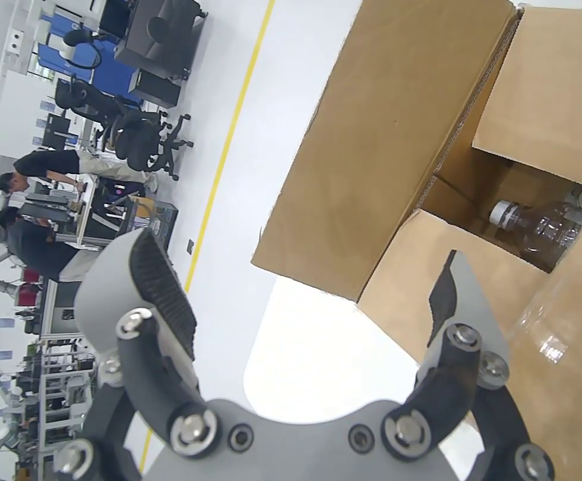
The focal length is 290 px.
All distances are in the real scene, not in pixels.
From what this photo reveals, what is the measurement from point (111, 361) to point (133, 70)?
14.159 feet

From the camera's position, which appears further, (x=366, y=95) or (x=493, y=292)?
(x=366, y=95)

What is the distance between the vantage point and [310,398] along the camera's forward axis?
53.3 centimetres

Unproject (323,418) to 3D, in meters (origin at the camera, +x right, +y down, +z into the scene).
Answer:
(0.059, 0.321, 0.505)

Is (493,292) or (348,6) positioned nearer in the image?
(493,292)

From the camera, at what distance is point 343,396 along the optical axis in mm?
482

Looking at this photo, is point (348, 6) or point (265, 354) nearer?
point (265, 354)

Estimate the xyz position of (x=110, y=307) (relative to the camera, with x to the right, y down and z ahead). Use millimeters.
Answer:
(-52, 20, 83)

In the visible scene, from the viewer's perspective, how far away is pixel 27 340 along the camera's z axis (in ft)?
15.570

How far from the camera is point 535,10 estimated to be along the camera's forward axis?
0.201m

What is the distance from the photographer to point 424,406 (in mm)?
64

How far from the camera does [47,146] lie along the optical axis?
3987 millimetres

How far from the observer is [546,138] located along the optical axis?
0.687 feet

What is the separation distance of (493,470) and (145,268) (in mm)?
113

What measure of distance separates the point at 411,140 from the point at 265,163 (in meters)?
1.605

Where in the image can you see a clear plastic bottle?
[535,224]

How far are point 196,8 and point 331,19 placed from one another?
7.148 ft

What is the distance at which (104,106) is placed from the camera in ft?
8.097
